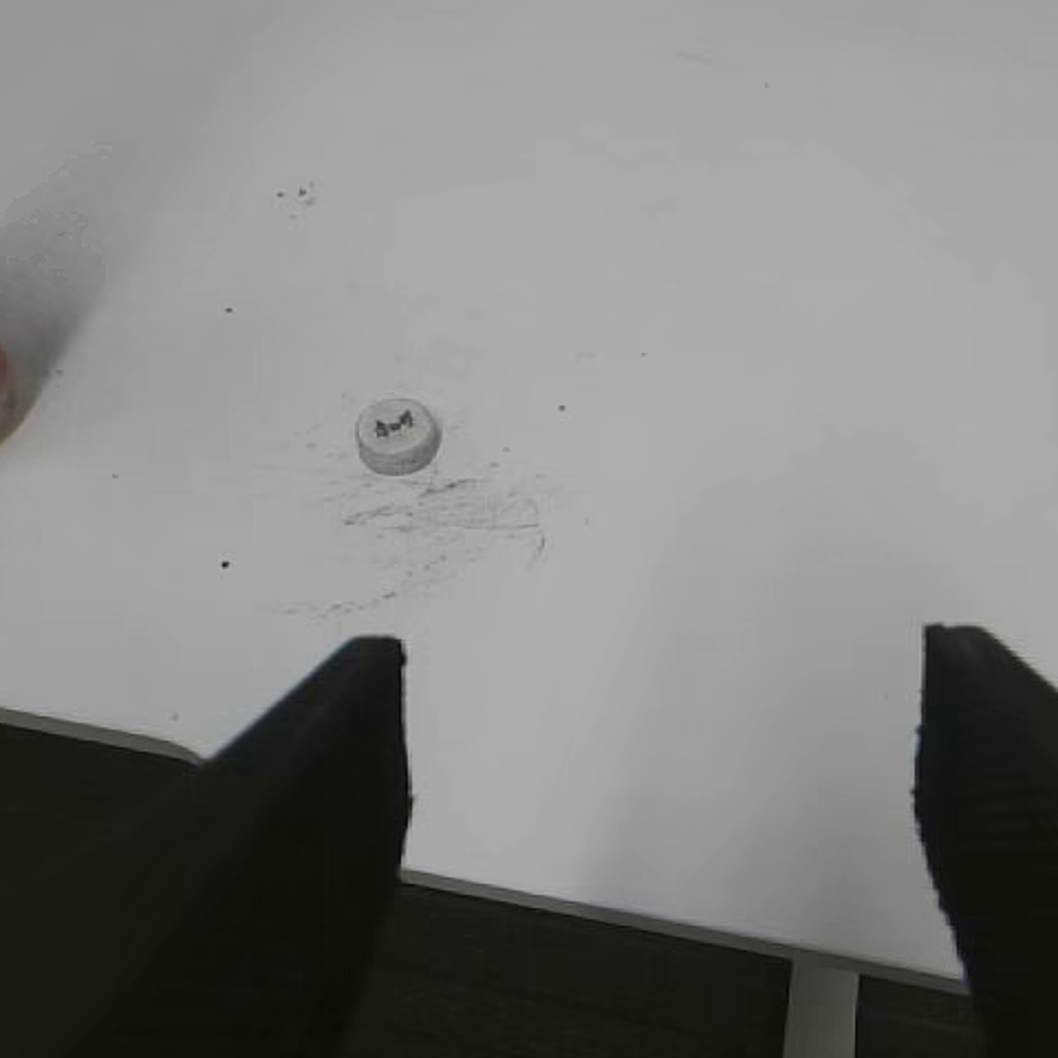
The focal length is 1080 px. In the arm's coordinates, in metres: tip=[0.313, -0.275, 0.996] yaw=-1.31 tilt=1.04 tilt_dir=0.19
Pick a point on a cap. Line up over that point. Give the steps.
Cap: pixel (397, 433)
Spot straight below the gripper: (565, 1042)
Gap right in the image ≈ -0.073 m
Gap up in the image ≈ 0.209 m
Image right, in the arm's axes = (cos(yaw), sin(yaw)) = (cos(-1.31), sin(-1.31)) = (0.258, -0.966)
Image up, in the arm's axes = (-sin(yaw), cos(yaw)) = (0.966, 0.258)
Move = gap right × image right + gap up × image up = -0.073 × (0.258, -0.966) + 0.209 × (0.966, 0.258) = (0.183, 0.124) m
Goal = tip + move = (0.313, -0.275) + (0.183, 0.124) = (0.496, -0.151) m
Length of the move = √(0.183² + 0.124²) = 0.221 m
Lined up before moving (within 0.02 m)? 0.221 ≥ 0.02, so no
